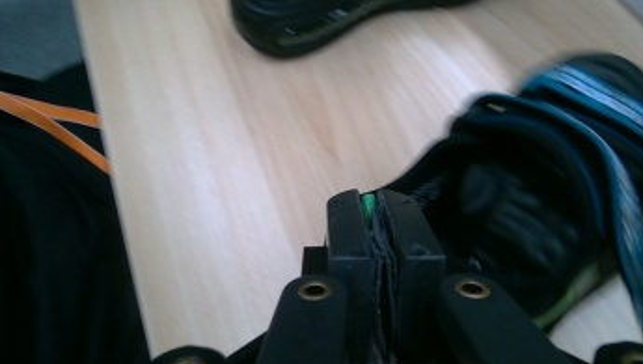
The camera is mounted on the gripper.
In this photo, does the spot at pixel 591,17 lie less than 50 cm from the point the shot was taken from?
yes
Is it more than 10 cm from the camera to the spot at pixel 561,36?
yes
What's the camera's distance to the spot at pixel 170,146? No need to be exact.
24 cm
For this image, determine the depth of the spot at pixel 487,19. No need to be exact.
24 cm
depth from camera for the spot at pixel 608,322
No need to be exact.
17 cm
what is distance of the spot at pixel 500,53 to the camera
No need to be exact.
23 cm
